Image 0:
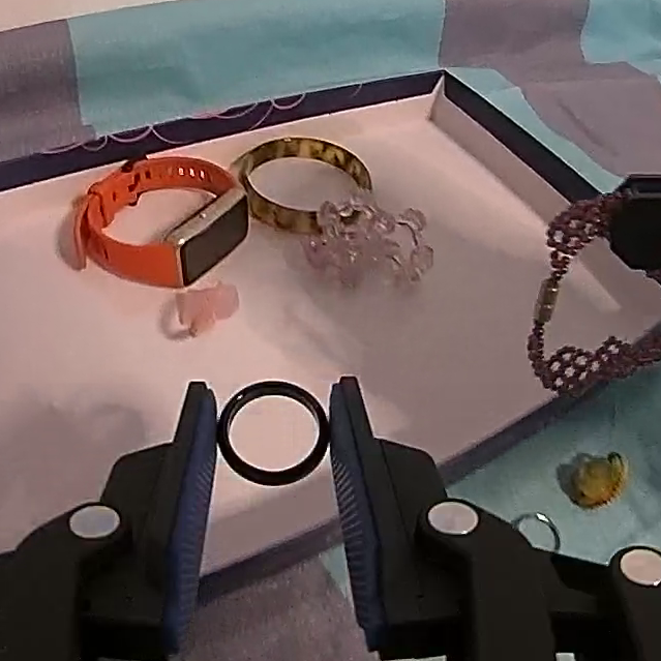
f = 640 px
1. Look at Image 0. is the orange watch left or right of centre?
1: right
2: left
2
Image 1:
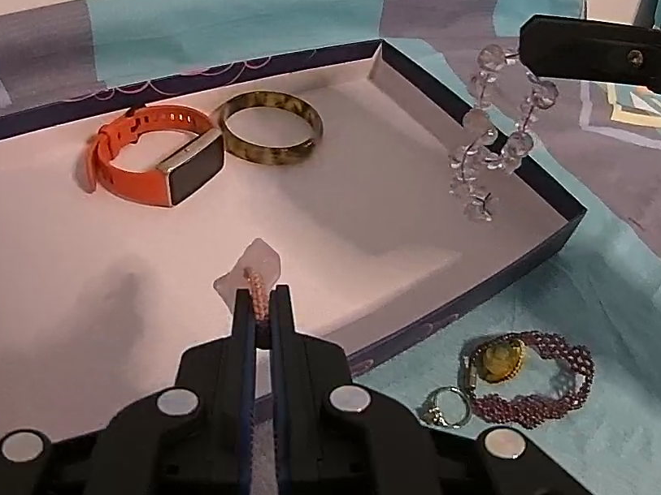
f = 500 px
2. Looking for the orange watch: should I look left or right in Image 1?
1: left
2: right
1
